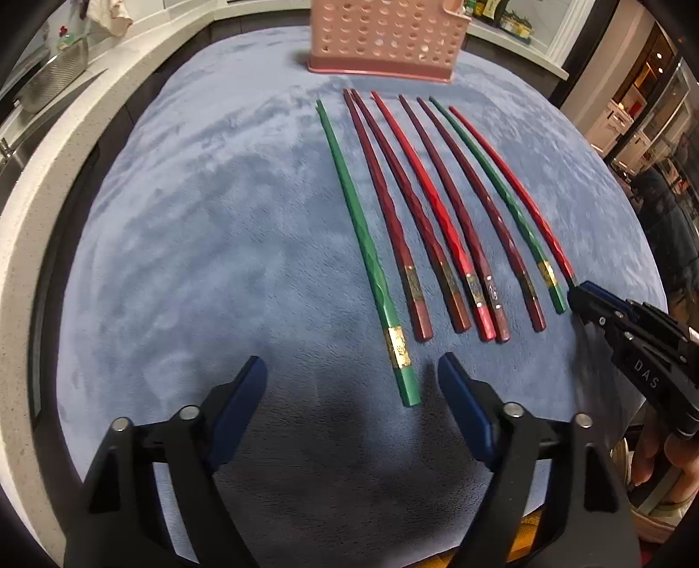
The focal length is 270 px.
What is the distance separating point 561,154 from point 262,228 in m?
0.351

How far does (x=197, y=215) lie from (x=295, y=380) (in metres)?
0.112

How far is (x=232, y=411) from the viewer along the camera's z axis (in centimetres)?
7.2

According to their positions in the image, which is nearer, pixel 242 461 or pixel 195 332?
pixel 242 461

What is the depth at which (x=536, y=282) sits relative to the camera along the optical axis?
15.2cm

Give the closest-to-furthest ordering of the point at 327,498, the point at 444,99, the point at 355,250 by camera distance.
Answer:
the point at 327,498, the point at 355,250, the point at 444,99

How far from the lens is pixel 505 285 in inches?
5.84

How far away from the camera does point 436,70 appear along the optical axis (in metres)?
0.245

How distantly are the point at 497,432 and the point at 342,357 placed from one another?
3.07 inches

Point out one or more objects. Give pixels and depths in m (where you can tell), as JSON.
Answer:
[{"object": "blue cloth", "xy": [196, 227], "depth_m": 0.137}, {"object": "pink holder", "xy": [387, 39]}, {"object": "outermost red chopstick", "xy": [526, 196], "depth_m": 0.179}]

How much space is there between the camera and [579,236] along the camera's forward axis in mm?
177

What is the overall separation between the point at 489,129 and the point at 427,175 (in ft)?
0.434

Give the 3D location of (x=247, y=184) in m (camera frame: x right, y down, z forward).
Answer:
(-0.065, -0.063, 0.153)

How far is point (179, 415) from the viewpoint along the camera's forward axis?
6.2cm

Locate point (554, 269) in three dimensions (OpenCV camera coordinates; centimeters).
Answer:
(15.3, -1.1, 15.9)

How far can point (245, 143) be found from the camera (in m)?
0.171

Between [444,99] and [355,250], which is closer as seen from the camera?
[355,250]

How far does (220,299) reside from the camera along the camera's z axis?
0.413ft
